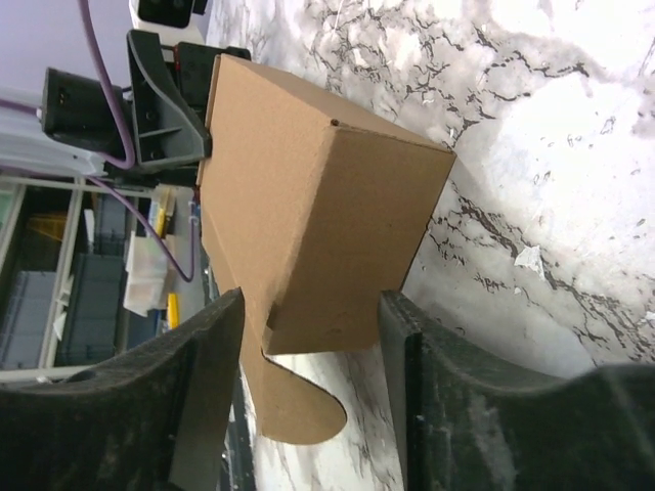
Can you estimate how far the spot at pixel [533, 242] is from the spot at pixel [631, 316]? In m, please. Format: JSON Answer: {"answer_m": 0.031}
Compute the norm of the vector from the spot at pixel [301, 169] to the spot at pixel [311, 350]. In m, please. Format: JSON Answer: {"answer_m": 0.074}
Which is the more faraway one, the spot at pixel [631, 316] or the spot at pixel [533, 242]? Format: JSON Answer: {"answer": "spot at pixel [533, 242]"}
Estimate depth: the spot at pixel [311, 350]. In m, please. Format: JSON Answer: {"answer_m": 0.164}
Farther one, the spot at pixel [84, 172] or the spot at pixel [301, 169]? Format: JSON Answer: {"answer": "spot at pixel [84, 172]"}
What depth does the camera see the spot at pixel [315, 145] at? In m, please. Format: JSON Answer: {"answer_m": 0.129}
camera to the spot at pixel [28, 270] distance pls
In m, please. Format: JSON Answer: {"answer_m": 2.308}
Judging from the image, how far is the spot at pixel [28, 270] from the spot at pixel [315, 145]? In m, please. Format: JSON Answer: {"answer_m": 2.795}
